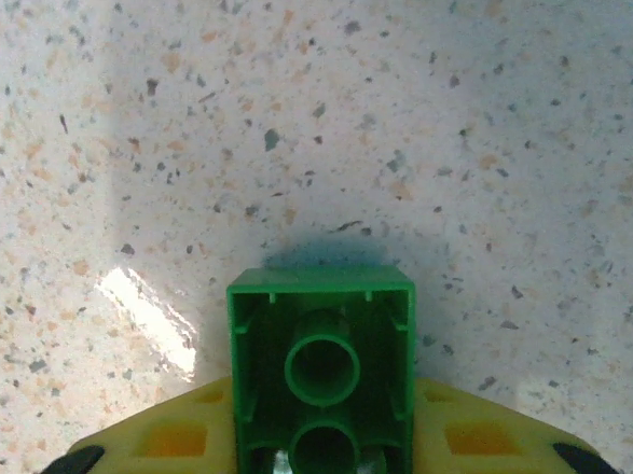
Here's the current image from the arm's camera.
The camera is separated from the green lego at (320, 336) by 72 mm.
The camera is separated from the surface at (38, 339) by 95 mm.
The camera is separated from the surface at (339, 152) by 91 mm.
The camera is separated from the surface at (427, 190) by 91 mm.
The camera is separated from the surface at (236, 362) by 73 mm.
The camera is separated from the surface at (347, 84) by 89 mm.
